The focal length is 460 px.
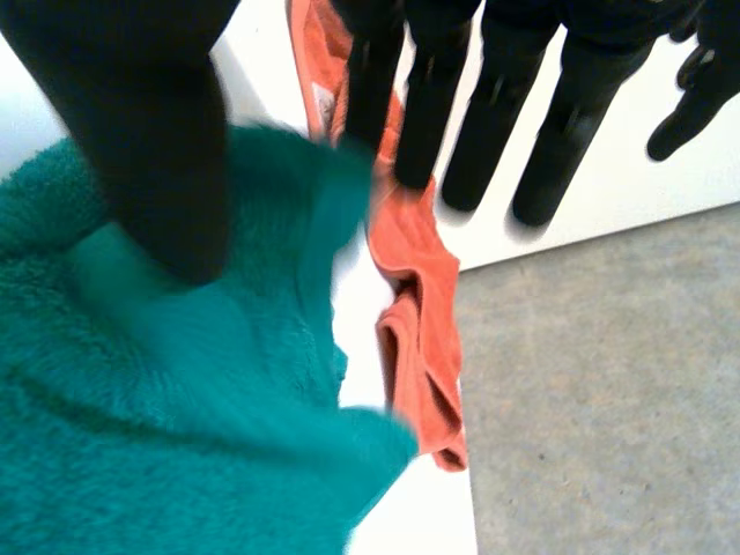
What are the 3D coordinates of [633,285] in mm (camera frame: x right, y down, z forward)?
(422, 18, 715)

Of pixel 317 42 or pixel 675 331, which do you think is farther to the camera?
pixel 675 331

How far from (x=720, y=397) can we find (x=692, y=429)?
0.189ft

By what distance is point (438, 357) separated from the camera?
47.1cm

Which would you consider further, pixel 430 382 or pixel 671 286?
pixel 671 286

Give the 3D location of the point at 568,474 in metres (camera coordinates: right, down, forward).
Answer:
(0.259, 0.257, 0.579)

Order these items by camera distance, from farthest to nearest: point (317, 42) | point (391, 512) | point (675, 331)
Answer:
point (675, 331), point (317, 42), point (391, 512)

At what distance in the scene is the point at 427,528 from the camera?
0.391 metres

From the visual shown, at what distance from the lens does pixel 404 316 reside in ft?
1.324

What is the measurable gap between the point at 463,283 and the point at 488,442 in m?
0.307

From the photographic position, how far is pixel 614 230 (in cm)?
77.4

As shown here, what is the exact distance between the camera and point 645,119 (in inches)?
26.78

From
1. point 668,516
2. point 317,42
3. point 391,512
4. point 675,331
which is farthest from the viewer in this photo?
point 675,331

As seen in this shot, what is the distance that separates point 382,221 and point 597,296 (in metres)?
0.448

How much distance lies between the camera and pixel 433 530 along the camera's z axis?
1.340 feet

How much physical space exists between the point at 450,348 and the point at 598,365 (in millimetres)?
255

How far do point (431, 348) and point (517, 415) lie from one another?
27.3cm

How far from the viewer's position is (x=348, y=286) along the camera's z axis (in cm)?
35.9

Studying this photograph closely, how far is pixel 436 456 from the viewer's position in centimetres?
45.5

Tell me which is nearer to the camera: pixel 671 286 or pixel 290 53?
pixel 290 53

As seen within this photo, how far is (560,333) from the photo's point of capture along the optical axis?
71.3cm

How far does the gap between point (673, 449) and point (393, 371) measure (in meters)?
0.400

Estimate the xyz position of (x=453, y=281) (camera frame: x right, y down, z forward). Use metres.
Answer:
(0.114, 0.010, 0.593)
